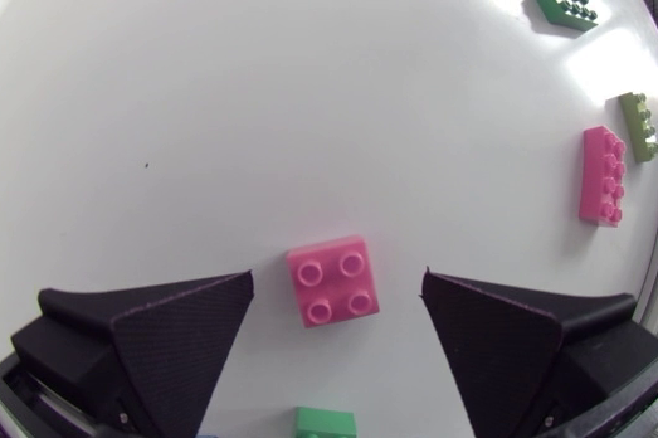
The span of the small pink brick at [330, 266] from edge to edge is 0.030m.
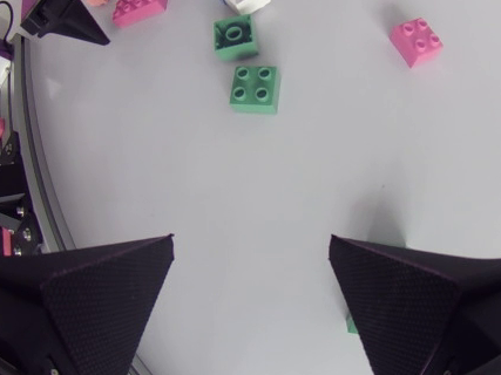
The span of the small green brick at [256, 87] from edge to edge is 0.032m.
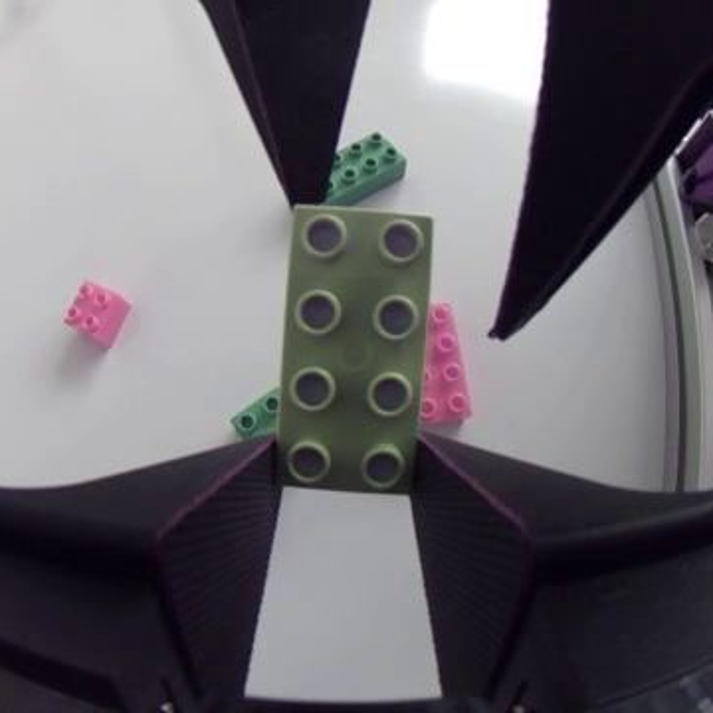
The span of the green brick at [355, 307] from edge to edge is 0.029m.
